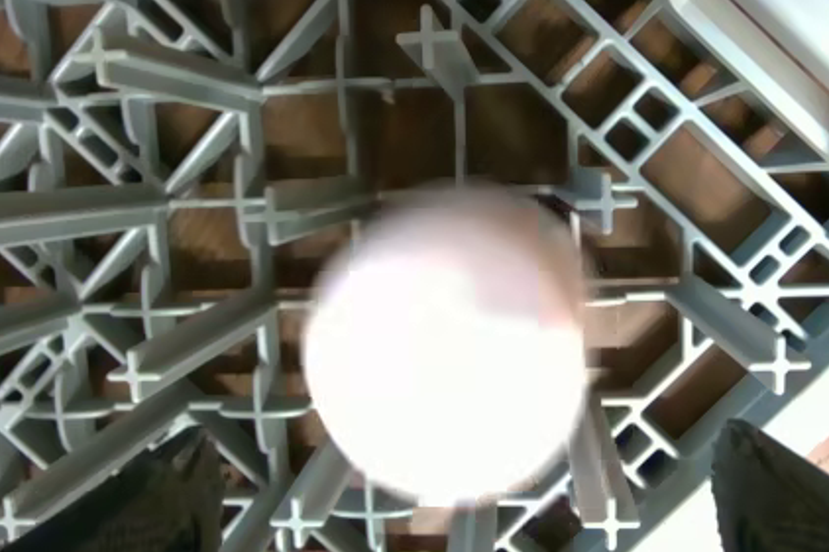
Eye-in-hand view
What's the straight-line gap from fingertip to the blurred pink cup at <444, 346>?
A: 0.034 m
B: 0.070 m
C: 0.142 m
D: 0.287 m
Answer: A
